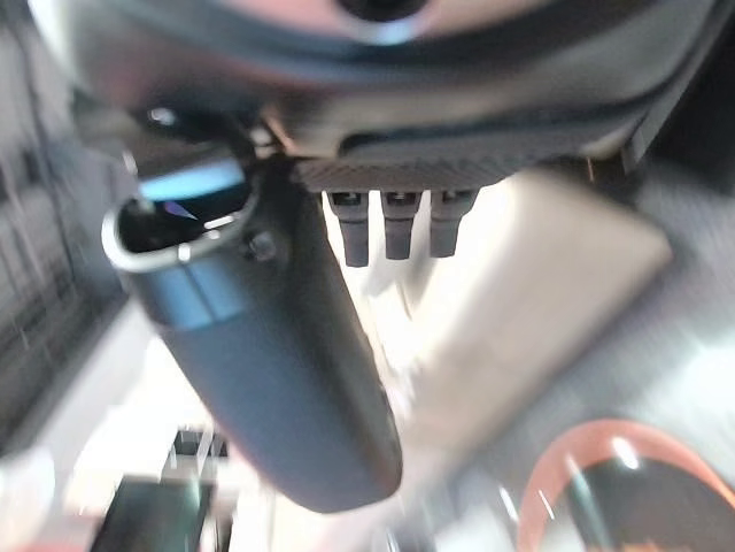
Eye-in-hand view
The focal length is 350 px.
<question>Checking: how far is the surface at (317,273) from my camera right now?</question>
<answer>~69 mm</answer>
<question>what depth is the surface at (559,451) at</question>
<answer>~283 mm</answer>
<question>For the surface at (534,155) and the surface at (433,531), whose distance to the camera is larger?</question>
<answer>the surface at (433,531)</answer>
<question>camera distance: the surface at (463,184) less than the surface at (641,404)? (yes/no)</question>
<answer>yes</answer>
<question>What depth would a depth sensor at the camera report for the surface at (159,309)?</question>
<answer>~58 mm</answer>
